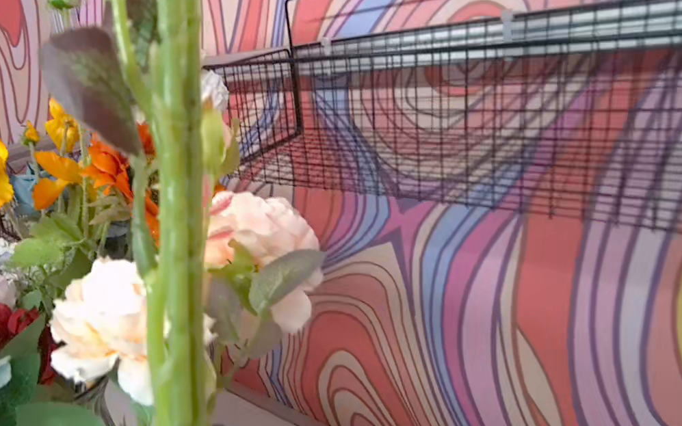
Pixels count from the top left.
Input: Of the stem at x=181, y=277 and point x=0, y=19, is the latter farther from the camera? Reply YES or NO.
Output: YES
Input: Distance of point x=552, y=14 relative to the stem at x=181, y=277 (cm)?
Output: 38.3 centimetres
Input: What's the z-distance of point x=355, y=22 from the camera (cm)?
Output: 49.8 centimetres
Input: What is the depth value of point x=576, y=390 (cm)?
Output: 52.1 centimetres
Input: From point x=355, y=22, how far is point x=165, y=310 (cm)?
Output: 46.5 centimetres
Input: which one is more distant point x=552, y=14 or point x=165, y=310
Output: Point x=552, y=14
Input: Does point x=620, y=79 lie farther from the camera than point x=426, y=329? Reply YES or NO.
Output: NO
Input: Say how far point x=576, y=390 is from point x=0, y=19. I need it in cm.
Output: 82.6 centimetres
